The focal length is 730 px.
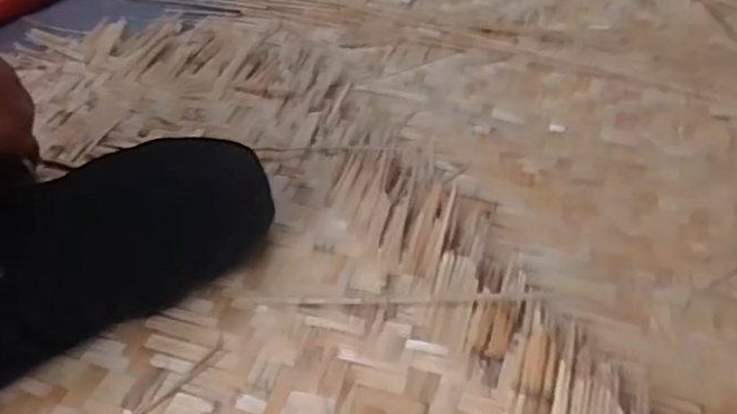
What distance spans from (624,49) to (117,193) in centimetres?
95.2

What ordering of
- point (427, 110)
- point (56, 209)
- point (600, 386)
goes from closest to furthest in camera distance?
point (600, 386) < point (56, 209) < point (427, 110)

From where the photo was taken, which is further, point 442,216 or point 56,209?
point 442,216

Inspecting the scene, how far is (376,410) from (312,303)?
6.10 inches

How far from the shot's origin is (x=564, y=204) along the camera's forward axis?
1001 mm

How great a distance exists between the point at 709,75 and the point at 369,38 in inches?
23.40

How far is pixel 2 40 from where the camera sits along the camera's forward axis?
4.792 ft

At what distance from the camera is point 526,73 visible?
4.120 feet

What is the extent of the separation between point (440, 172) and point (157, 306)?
42.6cm

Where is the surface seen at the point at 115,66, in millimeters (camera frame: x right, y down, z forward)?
(-438, -243, 1224)

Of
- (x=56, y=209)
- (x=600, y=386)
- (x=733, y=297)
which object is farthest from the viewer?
(x=733, y=297)

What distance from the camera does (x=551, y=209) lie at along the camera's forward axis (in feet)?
3.25

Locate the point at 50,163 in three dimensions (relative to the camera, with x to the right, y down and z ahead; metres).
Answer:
(-0.453, -0.062, 1.016)

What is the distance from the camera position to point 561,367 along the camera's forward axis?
751 mm

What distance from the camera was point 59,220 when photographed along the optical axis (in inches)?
32.01

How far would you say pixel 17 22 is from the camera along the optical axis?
1.46 m

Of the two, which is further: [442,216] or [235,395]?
[442,216]

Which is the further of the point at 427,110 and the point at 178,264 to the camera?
the point at 427,110

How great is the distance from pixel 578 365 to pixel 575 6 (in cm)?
91.8

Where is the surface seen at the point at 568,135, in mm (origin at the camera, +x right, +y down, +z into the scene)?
(306, -111, 1124)

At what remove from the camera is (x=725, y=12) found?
1.42 m

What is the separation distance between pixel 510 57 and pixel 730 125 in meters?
0.37

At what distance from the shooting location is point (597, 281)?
35.43 inches
